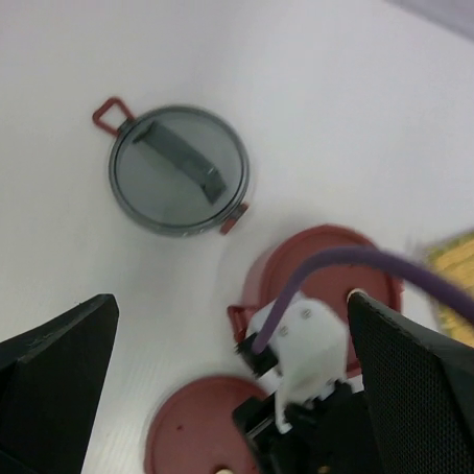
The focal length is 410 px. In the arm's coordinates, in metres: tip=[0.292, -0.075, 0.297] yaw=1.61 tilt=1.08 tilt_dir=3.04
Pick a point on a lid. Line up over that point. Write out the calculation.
Lid: at (178, 159)
Where the gripper would land: (166, 320)
Error right in the picture: about 0.002 m
Error up in the picture: about 0.148 m
Picture right, in the arm's axes = (cos(yaw), sin(yaw)) = (cos(1.61), sin(1.61)) = (-0.039, 0.999)
Picture up, in the arm's axes = (-sin(yaw), cos(yaw)) = (-0.999, -0.039)
Move = error right * picture right + error up * picture up = 0.002 * (-0.039, 0.999) + 0.148 * (-0.999, -0.039) = (-0.148, -0.004) m
Goal = tip + move = (0.292, -0.075) + (-0.148, -0.004) = (0.144, -0.079) m
Length of the move = sqrt((-0.148)^2 + (-0.004)^2) = 0.148 m
Lined up already (within 0.02 m)? 0.148 >= 0.02, so no
